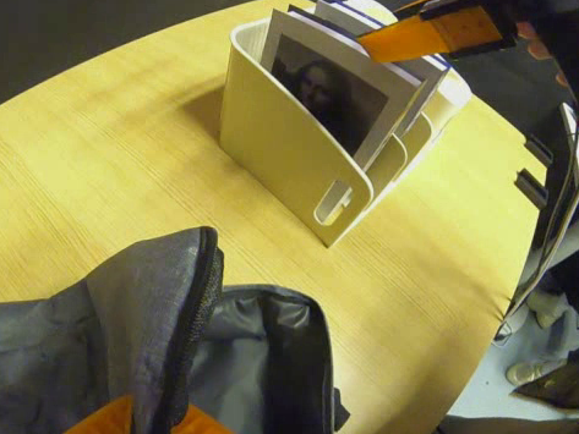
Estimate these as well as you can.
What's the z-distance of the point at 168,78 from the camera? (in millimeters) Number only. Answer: 572
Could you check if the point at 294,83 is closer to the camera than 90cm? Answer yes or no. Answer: yes
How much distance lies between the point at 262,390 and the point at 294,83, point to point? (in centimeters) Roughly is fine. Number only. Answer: 36
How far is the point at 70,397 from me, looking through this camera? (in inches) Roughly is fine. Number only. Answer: 11
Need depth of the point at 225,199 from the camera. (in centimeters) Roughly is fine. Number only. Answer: 48
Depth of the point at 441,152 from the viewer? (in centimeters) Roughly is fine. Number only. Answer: 70
